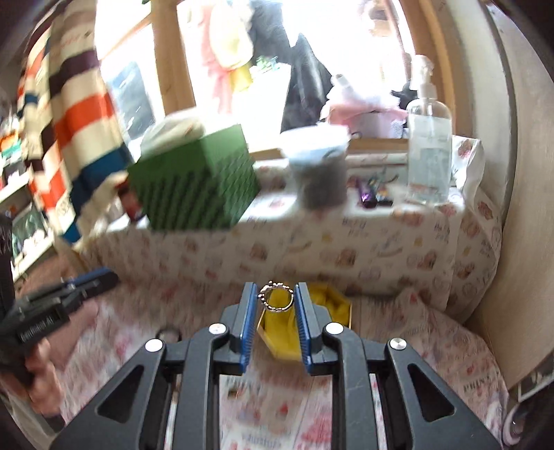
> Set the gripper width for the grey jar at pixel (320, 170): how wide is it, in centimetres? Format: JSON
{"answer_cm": 7.5}
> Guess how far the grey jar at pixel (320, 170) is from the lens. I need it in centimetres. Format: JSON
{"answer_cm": 25.0}
